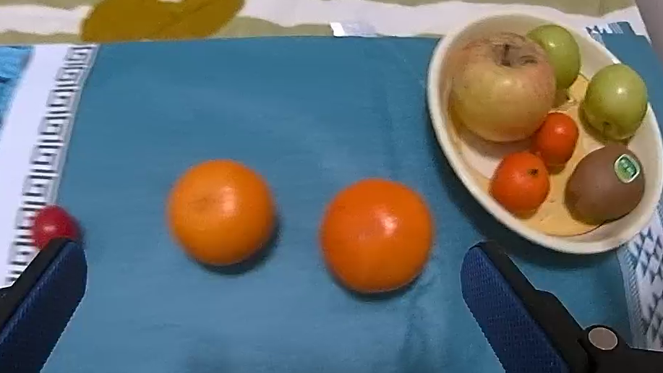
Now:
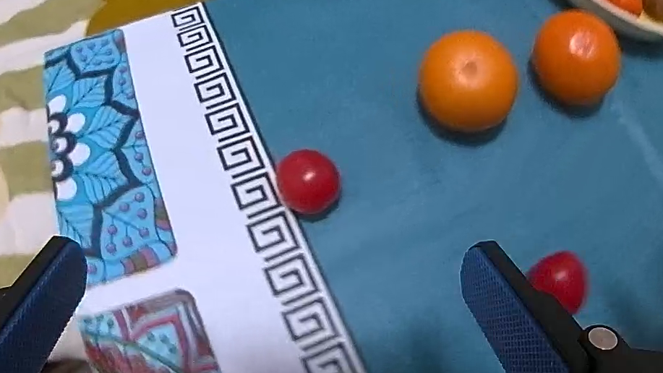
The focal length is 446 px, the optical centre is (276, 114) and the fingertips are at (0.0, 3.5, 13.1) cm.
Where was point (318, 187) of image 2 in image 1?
[47, 240]
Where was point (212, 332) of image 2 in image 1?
out of view
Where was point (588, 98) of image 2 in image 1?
[355, 287]
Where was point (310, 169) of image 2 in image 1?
[53, 224]
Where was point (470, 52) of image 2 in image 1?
[216, 187]
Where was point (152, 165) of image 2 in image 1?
out of view
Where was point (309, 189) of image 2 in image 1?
[43, 237]
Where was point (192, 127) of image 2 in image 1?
[23, 152]
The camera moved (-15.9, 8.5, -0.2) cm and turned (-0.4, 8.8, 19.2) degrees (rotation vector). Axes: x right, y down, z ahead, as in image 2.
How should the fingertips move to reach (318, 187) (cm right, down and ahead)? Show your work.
Match in image 1: (47, 240)
Lens distortion: too large to triangulate
Depth: about 21.4 cm
Right of the camera = (x - centre x) * depth / focal length = (318 - 276) * 21.4 / 446 = 2.0 cm
Down from the camera = (y - centre y) * depth / focal length = (187 - 114) * 21.4 / 446 = 3.5 cm
From the fingertips = (right, down, depth) - fingertips = (2.0, 3.5, 21.4) - (0.0, 3.5, 13.1) = (2.0, 0.0, 8.3) cm
Between the fingers? no
